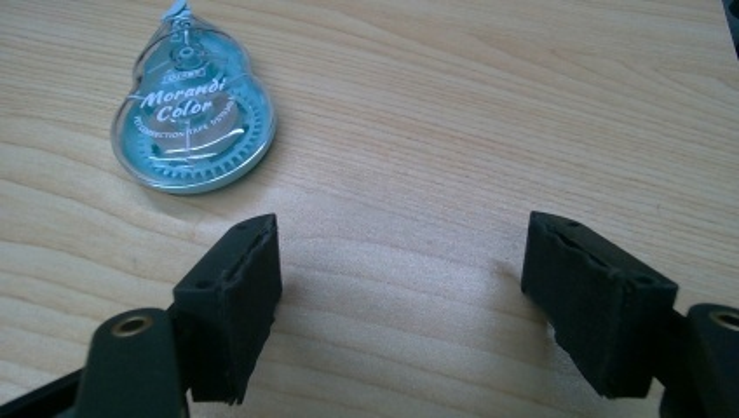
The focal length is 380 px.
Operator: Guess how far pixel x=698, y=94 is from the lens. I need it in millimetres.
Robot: It's roughly 146 millimetres from the lens.
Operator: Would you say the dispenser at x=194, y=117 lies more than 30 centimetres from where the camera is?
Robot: No
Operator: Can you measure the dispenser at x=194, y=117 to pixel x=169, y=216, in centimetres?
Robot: Roughly 3.2 centimetres in a straight line.
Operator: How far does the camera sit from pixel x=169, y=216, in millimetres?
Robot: Estimated at 118 millimetres.
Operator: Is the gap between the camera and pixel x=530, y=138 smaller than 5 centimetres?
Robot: No
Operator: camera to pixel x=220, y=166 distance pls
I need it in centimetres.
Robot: The depth is 11.9 centimetres.
